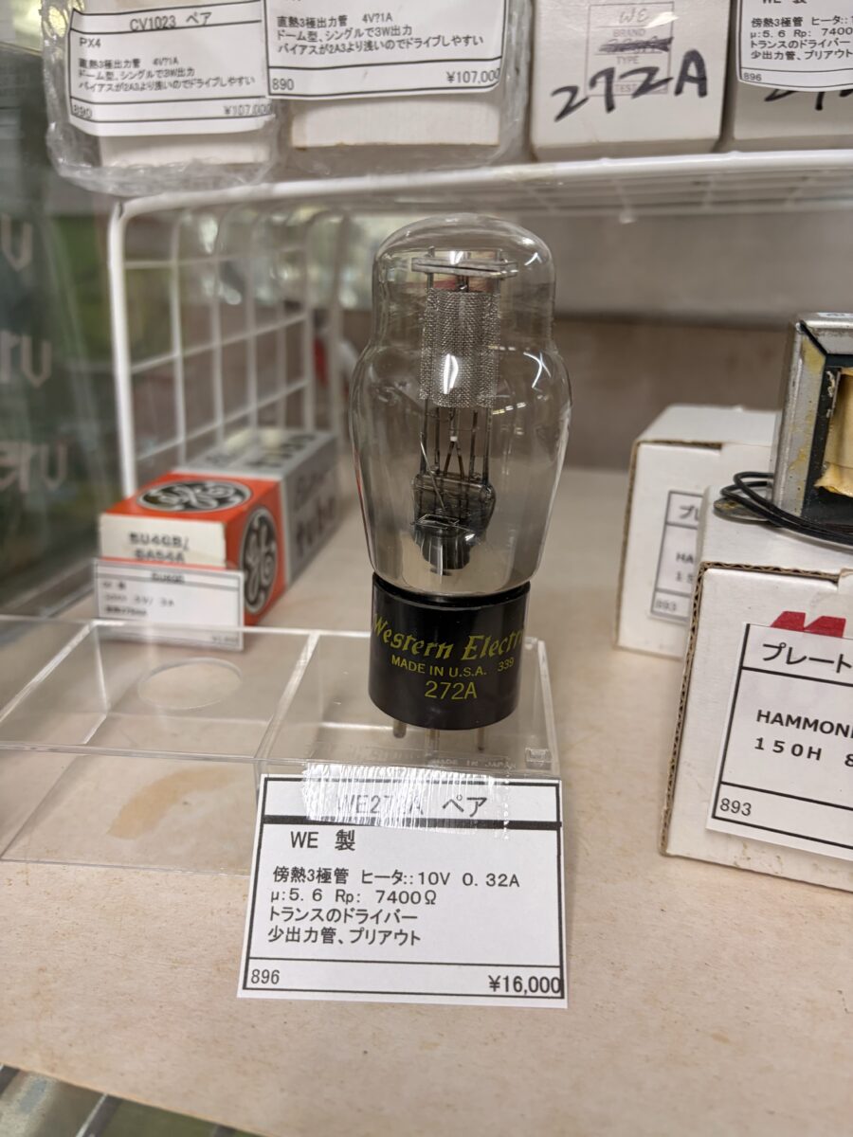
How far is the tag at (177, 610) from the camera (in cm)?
27.7
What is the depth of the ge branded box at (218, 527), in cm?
33.1
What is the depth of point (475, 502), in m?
0.159
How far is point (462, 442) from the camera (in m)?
0.159
